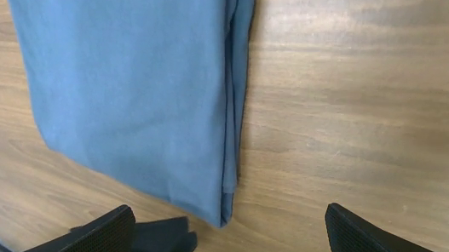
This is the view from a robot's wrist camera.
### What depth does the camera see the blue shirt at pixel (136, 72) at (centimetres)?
24.6

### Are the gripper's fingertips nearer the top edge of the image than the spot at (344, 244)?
yes

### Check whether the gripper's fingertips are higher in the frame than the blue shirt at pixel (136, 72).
no

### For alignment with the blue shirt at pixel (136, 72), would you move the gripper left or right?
left

